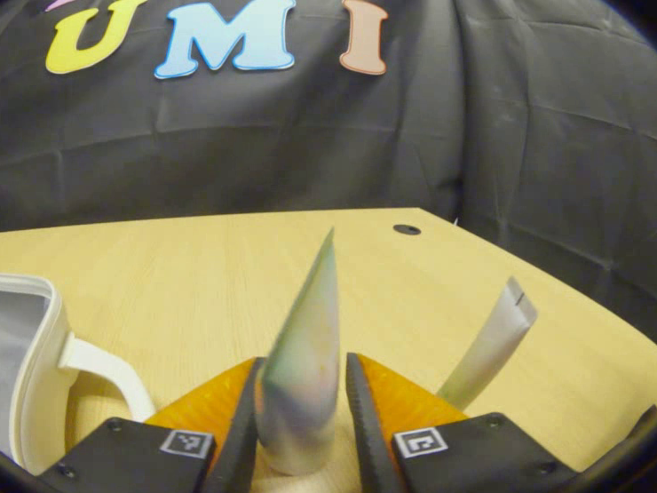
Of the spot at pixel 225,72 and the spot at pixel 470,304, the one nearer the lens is the spot at pixel 470,304.
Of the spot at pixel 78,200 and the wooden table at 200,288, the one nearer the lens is the wooden table at 200,288.
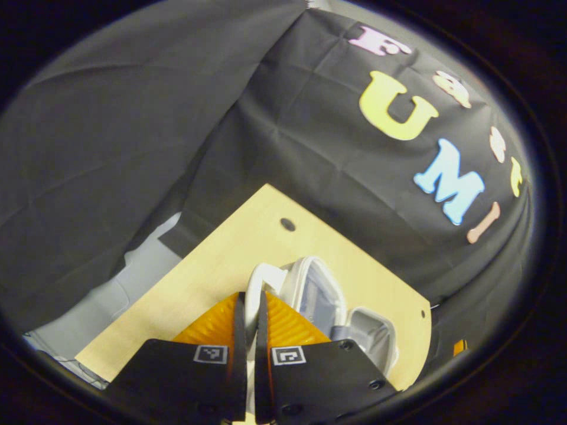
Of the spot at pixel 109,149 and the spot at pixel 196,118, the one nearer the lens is the spot at pixel 109,149.
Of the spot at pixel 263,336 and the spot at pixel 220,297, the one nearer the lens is the spot at pixel 263,336.
